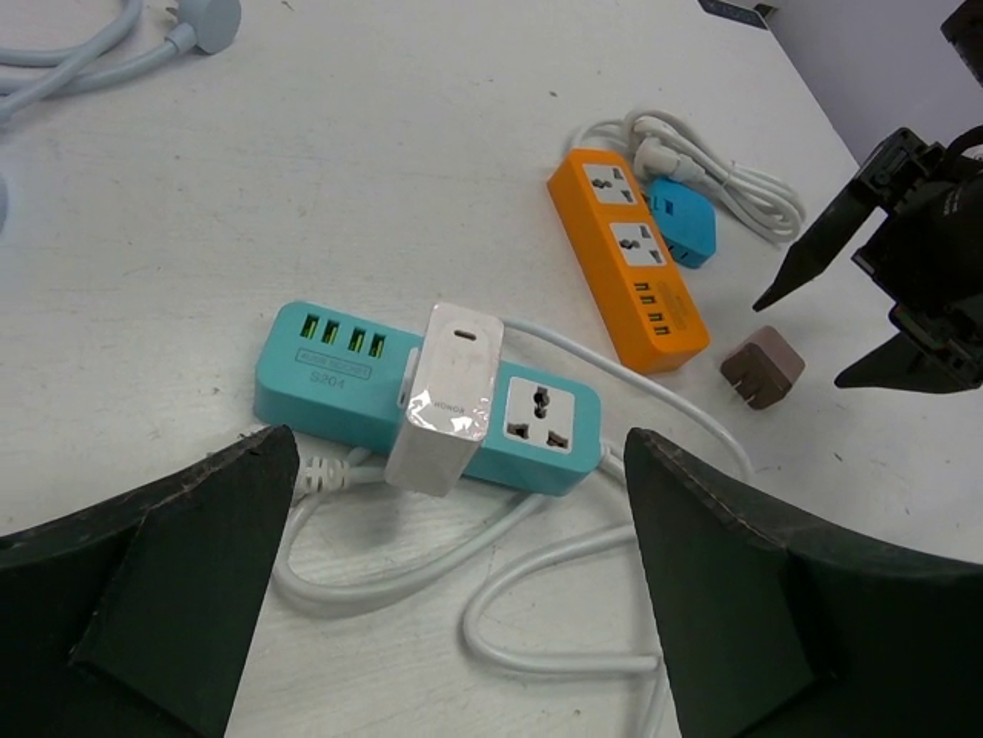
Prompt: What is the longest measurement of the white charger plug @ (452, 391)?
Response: Roughly 2.9 inches.

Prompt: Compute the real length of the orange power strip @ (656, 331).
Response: Roughly 6.3 inches.

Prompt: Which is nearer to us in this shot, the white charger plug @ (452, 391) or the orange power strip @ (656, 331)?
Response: The white charger plug.

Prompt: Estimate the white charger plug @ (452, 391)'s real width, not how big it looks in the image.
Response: Roughly 1.1 inches.

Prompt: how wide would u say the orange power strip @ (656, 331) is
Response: Roughly 2.2 inches.

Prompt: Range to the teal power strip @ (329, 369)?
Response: Roughly 10.3 inches.

